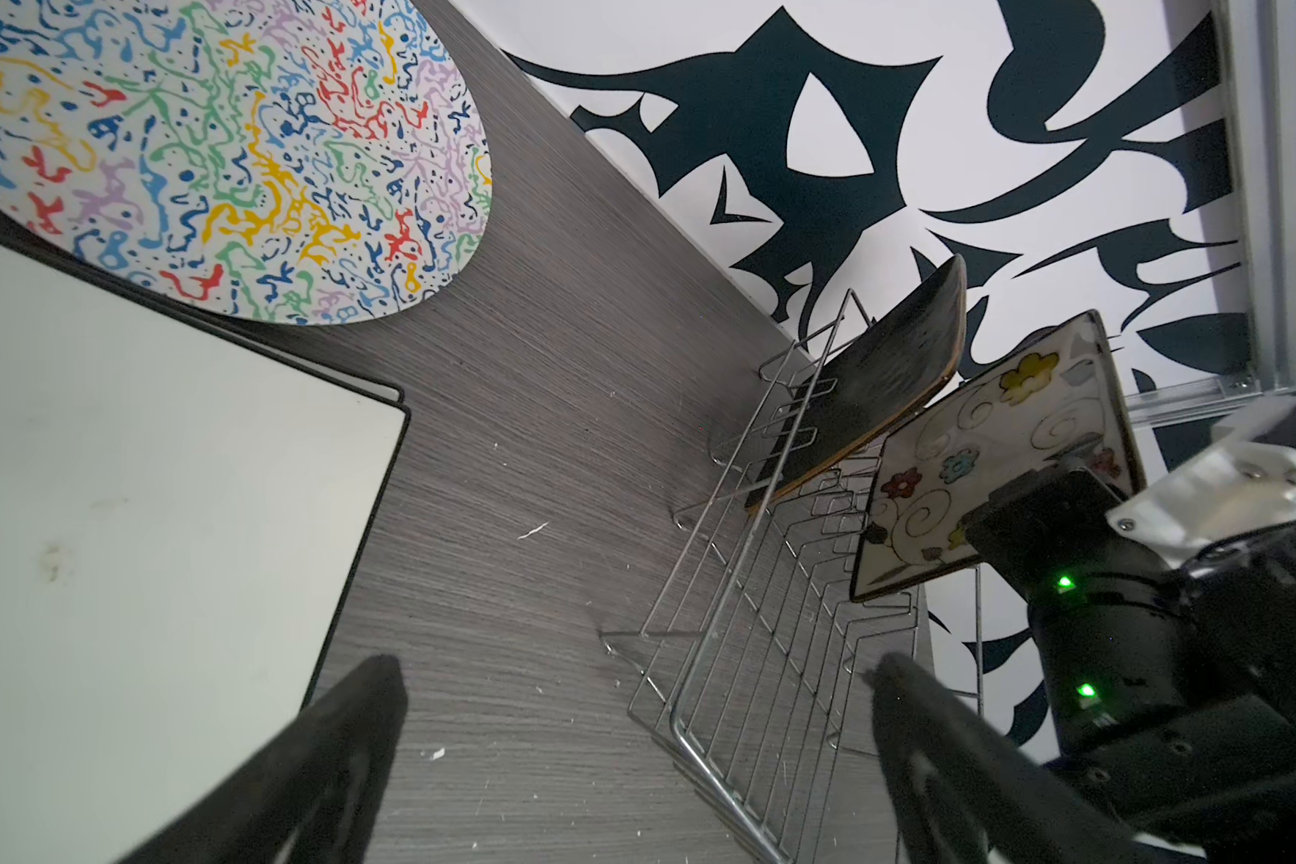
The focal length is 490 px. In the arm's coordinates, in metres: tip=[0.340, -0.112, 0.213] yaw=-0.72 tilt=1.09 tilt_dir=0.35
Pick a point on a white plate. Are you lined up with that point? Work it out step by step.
White plate: at (100, 518)
Going straight down, the gripper lands at: (334, 664)
Gap right in the picture ≈ -0.089 m
Gap up in the picture ≈ 0.046 m
Picture right, in the arm's axes = (cos(yaw), sin(yaw)) = (cos(-0.72), sin(-0.72)) = (0.752, -0.659)
Picture up, in the arm's axes = (-sin(yaw), cos(yaw)) = (0.659, 0.752)
Move = gap right × picture right + gap up × picture up = -0.089 × (0.752, -0.659) + 0.046 × (0.659, 0.752) = (-0.037, 0.093) m
Goal = tip + move = (0.340, -0.112) + (-0.037, 0.093) = (0.303, -0.019) m
Distance to move = √((-0.037)² + 0.093²) = 0.100 m
Lined up (within 0.02 m)? 0.100 ≥ 0.02, so no
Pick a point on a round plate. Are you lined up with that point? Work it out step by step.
Round plate: at (214, 151)
Going straight down, the gripper lands at: (334, 664)
Gap right in the picture ≈ -0.102 m
Gap up in the picture ≈ 0.214 m
Picture right, in the arm's axes = (cos(yaw), sin(yaw)) = (cos(-0.72), sin(-0.72)) = (0.752, -0.659)
Picture up, in the arm's axes = (-sin(yaw), cos(yaw)) = (0.659, 0.752)
Move = gap right × picture right + gap up × picture up = -0.102 × (0.752, -0.659) + 0.214 × (0.659, 0.752) = (0.064, 0.228) m
Goal = tip + move = (0.340, -0.112) + (0.064, 0.228) = (0.404, 0.116) m
Distance to move = √(0.064² + 0.228²) = 0.237 m
Lined up (within 0.02 m)? 0.237 ≥ 0.02, so no
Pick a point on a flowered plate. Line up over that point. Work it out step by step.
Flowered plate: at (977, 455)
Going straight down, the gripper lands at: (334, 664)
Gap right in the picture ≈ 0.369 m
Gap up in the picture ≈ 0.128 m
Picture right, in the arm's axes = (cos(yaw), sin(yaw)) = (cos(-0.72), sin(-0.72)) = (0.752, -0.659)
Picture up, in the arm's axes = (-sin(yaw), cos(yaw)) = (0.659, 0.752)
Move = gap right × picture right + gap up × picture up = 0.369 × (0.752, -0.659) + 0.128 × (0.659, 0.752) = (0.362, -0.147) m
Goal = tip + move = (0.340, -0.112) + (0.362, -0.147) = (0.702, -0.259) m
Distance to move = √(0.362² + (-0.147)²) = 0.391 m
Lined up to begin with (within 0.02 m)? 0.391 ≥ 0.02, so no
